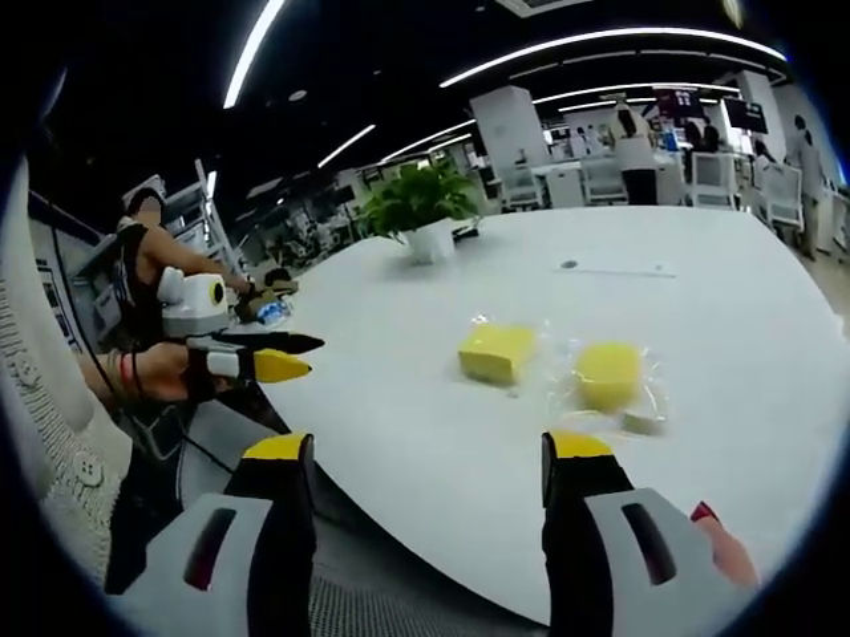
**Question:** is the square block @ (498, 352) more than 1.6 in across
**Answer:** yes

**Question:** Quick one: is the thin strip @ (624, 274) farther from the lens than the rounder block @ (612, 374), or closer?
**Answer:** farther

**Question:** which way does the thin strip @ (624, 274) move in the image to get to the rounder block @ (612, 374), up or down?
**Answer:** down

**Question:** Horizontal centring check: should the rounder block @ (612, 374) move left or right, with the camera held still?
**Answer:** left

